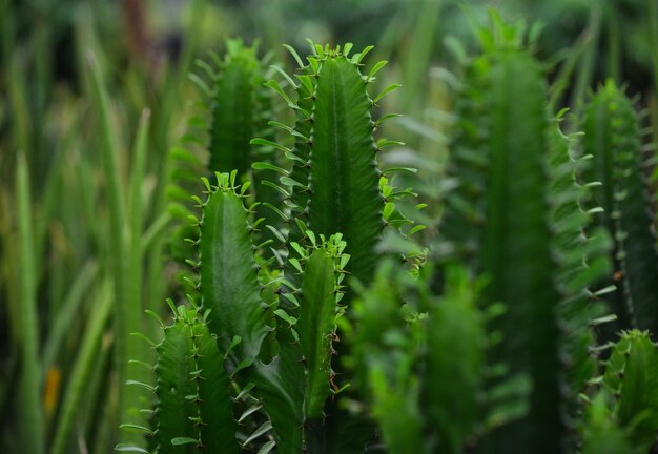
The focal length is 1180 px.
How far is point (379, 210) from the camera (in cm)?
90.8
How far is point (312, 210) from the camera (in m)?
0.92
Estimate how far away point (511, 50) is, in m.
0.73
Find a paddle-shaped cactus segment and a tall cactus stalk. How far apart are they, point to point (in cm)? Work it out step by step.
Paddle-shaped cactus segment: pixel (522, 231), depth ≈ 71.3 cm
Tall cactus stalk: pixel (336, 155), depth ≈ 90.8 cm
Gap across the image ≈ 12.6 cm
Depth gap = 90.8 - 71.3 = 19.5 cm
Distance = √(gap across the image² + depth gap²) = √(12.6² + 19.5²) = 23.2 cm
